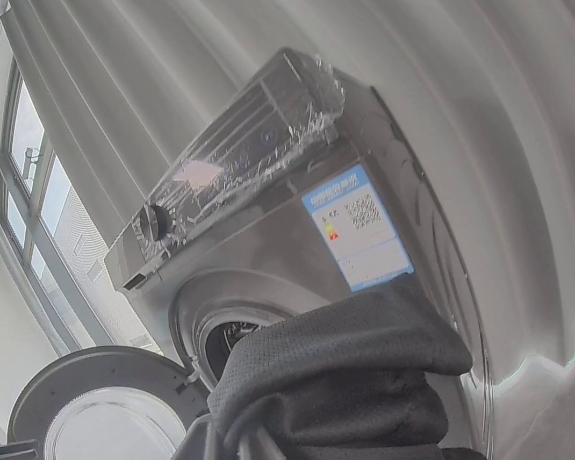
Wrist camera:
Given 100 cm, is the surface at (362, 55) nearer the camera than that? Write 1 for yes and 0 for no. 1
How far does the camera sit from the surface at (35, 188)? 185.8 cm
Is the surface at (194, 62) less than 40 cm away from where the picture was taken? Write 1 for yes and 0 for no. 0
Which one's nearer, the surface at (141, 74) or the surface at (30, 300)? the surface at (141, 74)
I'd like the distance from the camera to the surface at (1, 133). 183.1 cm
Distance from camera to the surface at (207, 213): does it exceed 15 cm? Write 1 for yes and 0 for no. 1
